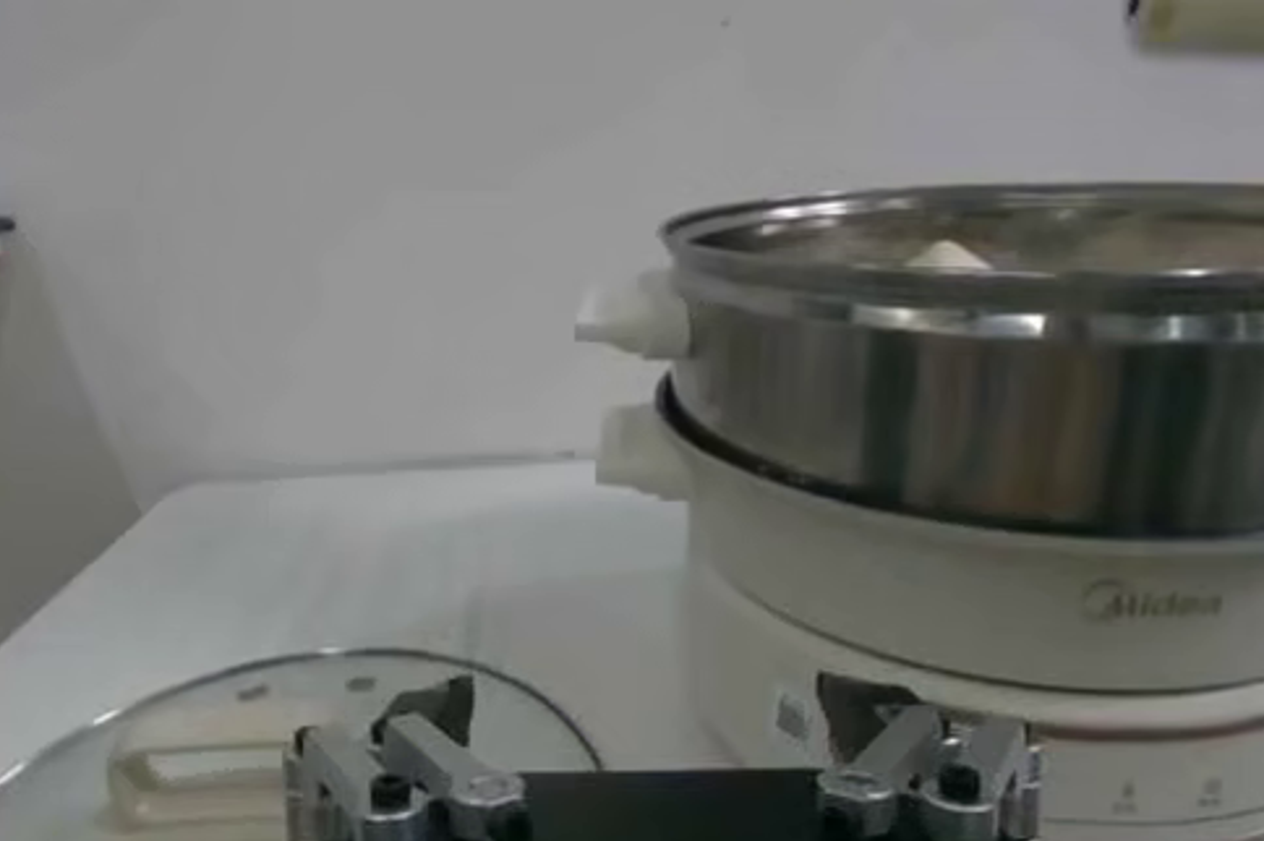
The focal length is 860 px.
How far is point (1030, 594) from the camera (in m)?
0.252
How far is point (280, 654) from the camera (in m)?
0.480
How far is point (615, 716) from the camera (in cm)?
41.6
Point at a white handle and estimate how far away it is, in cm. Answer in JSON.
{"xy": [633, 314], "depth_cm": 33.3}
